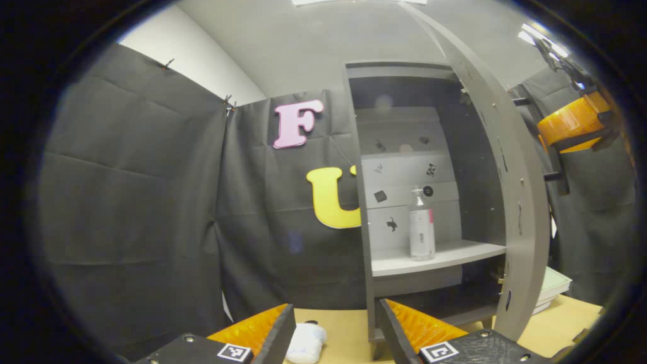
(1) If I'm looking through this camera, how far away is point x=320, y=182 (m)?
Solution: ~1.010 m
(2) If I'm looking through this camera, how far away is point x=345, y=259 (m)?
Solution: ~0.883 m
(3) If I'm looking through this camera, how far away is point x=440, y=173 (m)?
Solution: ~0.715 m
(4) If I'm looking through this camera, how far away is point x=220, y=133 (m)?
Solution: ~1.210 m
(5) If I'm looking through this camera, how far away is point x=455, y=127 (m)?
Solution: ~0.628 m
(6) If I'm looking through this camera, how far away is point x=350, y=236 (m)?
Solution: ~0.908 m
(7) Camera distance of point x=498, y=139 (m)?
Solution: ~0.362 m
